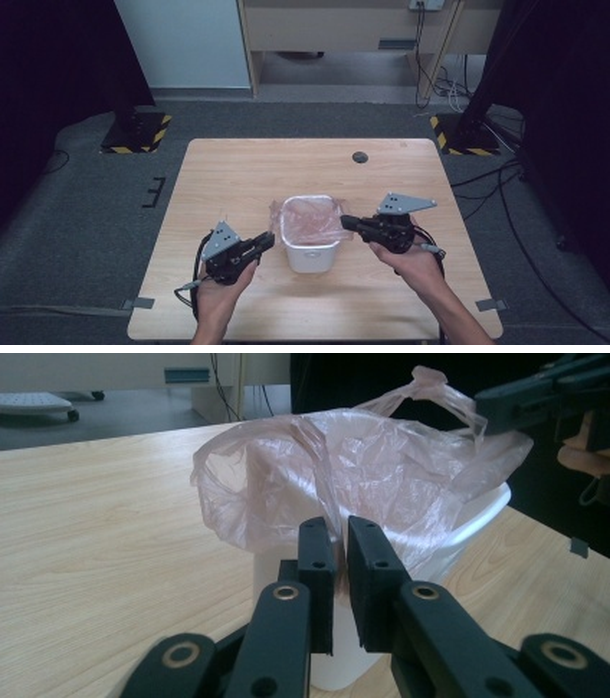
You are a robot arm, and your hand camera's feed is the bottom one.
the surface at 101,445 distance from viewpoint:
42.9 cm
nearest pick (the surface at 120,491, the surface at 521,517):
the surface at 120,491
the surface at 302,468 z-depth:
12.2 cm
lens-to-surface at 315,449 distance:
11.9 cm
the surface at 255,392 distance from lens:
182.0 cm
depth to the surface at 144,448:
44.3 cm
